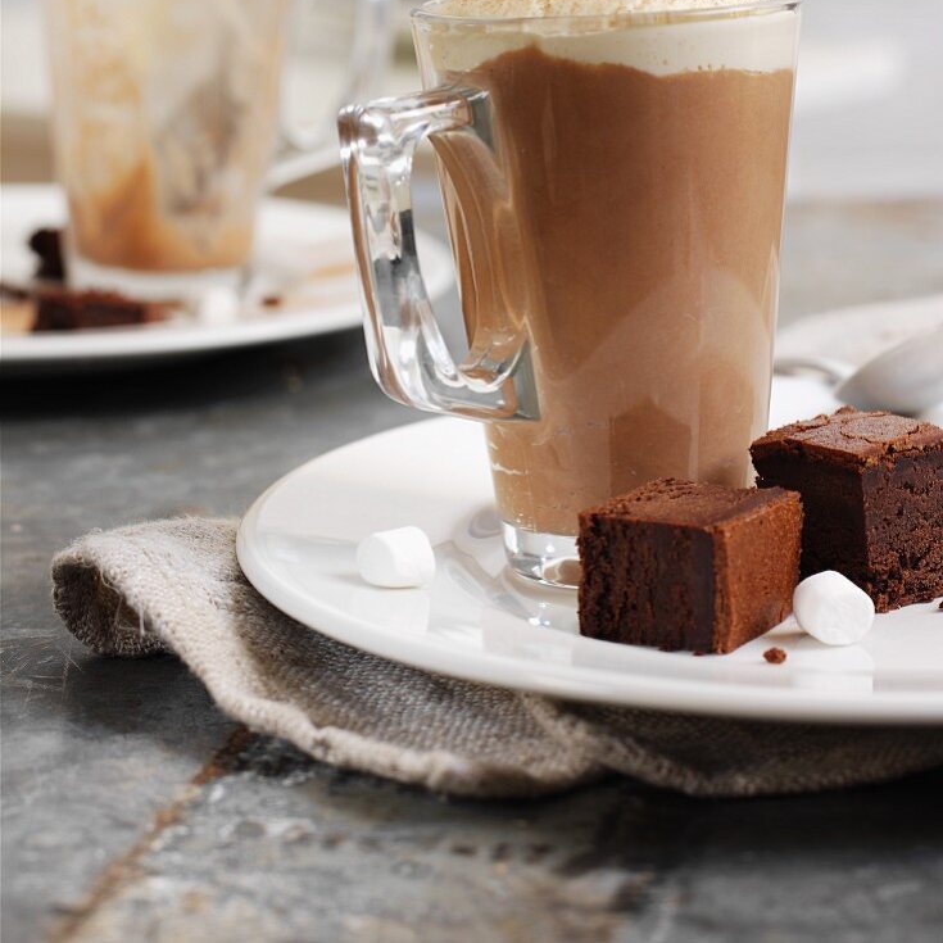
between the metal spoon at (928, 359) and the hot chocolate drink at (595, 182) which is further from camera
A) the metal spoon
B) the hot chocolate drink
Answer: A)
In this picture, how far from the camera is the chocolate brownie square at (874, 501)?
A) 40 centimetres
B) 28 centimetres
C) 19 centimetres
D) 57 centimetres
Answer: D)
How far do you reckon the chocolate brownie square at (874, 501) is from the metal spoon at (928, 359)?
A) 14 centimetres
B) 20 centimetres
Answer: A)
